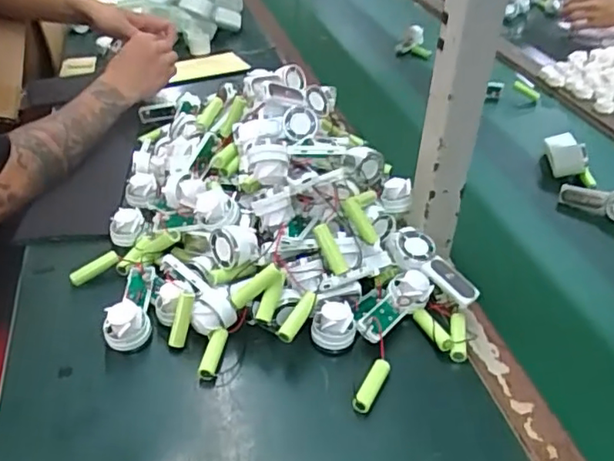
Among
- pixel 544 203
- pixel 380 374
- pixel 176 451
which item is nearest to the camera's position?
pixel 176 451

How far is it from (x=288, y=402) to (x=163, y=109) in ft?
1.862

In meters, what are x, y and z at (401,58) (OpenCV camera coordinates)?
(0.193, -0.349, 1.218)

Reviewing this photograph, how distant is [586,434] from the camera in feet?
1.977

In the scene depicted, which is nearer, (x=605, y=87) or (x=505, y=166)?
(x=505, y=166)

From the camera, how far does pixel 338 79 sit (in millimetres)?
1222

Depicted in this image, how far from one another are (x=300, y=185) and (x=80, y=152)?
1.243 feet

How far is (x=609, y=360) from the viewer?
2.029 ft

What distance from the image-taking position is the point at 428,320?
566 millimetres

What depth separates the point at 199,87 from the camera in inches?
39.75

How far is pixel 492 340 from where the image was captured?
565mm

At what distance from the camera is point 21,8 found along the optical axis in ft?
3.590

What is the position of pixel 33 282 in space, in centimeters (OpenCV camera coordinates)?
(-29.4, 5.6, 64.4)

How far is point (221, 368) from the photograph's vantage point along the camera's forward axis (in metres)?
0.531

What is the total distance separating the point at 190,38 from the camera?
48.65 inches

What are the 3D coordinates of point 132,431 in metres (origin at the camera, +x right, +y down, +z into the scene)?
(-0.139, 0.160, 0.478)

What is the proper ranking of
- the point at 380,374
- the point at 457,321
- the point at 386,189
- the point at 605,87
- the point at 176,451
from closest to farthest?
the point at 176,451 → the point at 380,374 → the point at 457,321 → the point at 386,189 → the point at 605,87

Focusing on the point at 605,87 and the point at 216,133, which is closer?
the point at 216,133

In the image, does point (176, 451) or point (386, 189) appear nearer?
point (176, 451)

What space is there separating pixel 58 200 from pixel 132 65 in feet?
0.968

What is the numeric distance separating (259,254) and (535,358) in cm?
32.4

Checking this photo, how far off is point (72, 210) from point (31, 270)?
0.091 m

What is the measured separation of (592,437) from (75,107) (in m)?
0.764
